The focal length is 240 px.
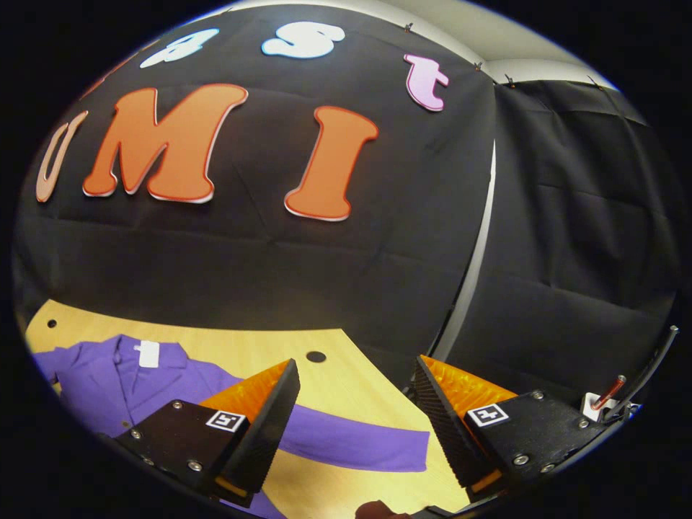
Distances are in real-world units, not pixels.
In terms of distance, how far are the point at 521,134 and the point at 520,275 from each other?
60.1 centimetres

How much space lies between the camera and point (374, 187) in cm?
54.8

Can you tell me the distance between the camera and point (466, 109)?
21.68 inches

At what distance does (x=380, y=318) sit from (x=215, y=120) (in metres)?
0.77

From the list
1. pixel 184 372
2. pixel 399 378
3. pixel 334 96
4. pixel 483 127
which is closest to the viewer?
pixel 184 372

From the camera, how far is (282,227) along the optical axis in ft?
1.64

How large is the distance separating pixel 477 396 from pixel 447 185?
2.295 feet

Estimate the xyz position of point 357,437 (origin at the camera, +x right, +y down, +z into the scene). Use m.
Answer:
(0.020, 0.357, 0.297)

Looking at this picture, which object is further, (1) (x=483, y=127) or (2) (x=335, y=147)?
(1) (x=483, y=127)

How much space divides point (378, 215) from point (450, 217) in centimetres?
27.4

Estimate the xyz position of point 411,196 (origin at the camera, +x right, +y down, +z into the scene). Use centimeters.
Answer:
(18.1, -19.8, 60.3)

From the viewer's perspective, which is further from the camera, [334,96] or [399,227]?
[399,227]

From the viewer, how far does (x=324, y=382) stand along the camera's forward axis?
457 millimetres

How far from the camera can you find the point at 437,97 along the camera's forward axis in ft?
1.63

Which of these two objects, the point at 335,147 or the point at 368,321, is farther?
the point at 368,321

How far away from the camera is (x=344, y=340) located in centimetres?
66.5

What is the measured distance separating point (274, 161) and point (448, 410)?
50.3 cm

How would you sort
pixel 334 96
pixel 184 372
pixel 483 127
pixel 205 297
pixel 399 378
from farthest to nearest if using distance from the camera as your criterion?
pixel 399 378, pixel 483 127, pixel 205 297, pixel 334 96, pixel 184 372

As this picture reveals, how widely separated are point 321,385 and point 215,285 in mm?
360

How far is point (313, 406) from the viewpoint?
1.215ft

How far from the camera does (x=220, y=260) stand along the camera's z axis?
1.544 feet

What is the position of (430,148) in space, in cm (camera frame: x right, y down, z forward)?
(24.0, -36.3, 56.4)

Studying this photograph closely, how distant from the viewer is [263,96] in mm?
345
